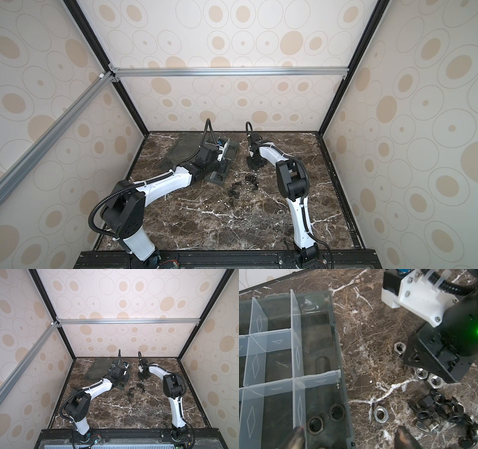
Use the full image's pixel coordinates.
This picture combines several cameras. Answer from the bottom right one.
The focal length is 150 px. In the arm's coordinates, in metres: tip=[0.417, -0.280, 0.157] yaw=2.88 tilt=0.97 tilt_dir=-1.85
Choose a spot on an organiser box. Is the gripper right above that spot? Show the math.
Organiser box: at (346, 401)
Going straight down, the gripper lands at: (347, 435)
Error right in the picture: about -0.003 m
Error up in the picture: about 0.037 m
Picture right, in the arm's axes = (cos(yaw), sin(yaw)) = (cos(2.88), sin(2.88)) = (-0.966, 0.259)
Picture up, in the arm's axes = (-sin(yaw), cos(yaw)) = (-0.259, -0.966)
Move = error right * picture right + error up * picture up = -0.003 * (-0.966, 0.259) + 0.037 * (-0.259, -0.966) = (-0.007, -0.037) m
Goal = tip + move = (0.417, -0.280) + (-0.007, -0.037) = (0.410, -0.317) m
Length of the move = sqrt((-0.007)^2 + (-0.037)^2) = 0.038 m
Lined up (within 0.02 m)? 0.038 >= 0.02, so no
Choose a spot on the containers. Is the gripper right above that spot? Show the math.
Containers: at (255, 364)
Going straight down, the gripper lands at: (347, 435)
Error right in the picture: about -0.138 m
Error up in the picture: about 0.089 m
Picture right, in the arm's axes = (cos(yaw), sin(yaw)) = (cos(2.88), sin(2.88)) = (-0.966, 0.259)
Picture up, in the arm's axes = (-sin(yaw), cos(yaw)) = (-0.259, -0.966)
Move = error right * picture right + error up * picture up = -0.138 * (-0.966, 0.259) + 0.089 * (-0.259, -0.966) = (0.110, -0.122) m
Goal = tip + move = (0.417, -0.280) + (0.110, -0.122) = (0.527, -0.402) m
Length of the move = sqrt(0.110^2 + (-0.122)^2) = 0.164 m
Lined up (within 0.02 m)? 0.164 >= 0.02, so no
